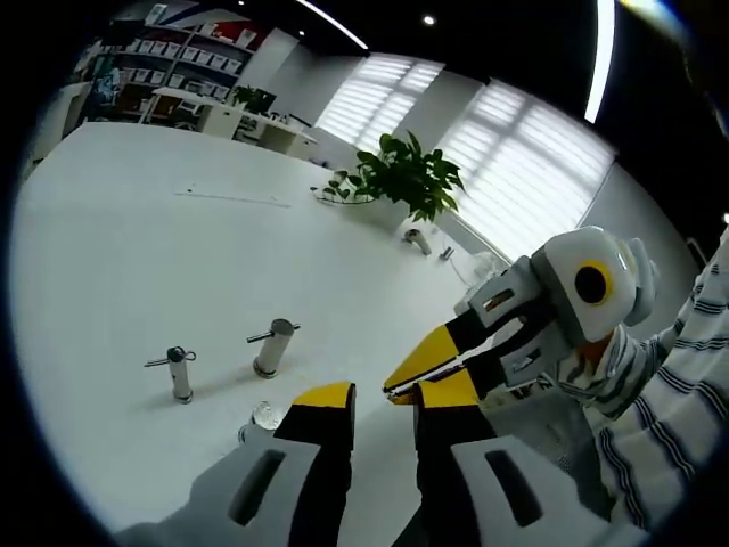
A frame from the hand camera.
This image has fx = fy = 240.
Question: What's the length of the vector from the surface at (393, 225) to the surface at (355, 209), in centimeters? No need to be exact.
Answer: 15 centimeters

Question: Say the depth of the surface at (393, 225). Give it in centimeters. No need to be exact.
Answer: 88 centimeters

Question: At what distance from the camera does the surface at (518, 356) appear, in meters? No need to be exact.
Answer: 0.13 meters

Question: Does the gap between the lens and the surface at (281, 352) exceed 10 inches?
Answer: no

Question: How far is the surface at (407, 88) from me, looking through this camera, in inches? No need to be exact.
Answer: 101 inches

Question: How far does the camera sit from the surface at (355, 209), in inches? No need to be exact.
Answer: 35 inches

